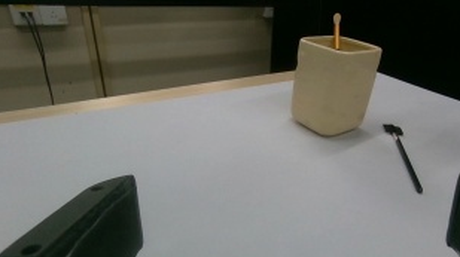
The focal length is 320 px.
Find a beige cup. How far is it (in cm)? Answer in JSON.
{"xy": [335, 73], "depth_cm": 37.6}
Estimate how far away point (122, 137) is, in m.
0.376
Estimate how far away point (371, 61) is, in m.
0.387
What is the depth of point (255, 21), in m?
1.777
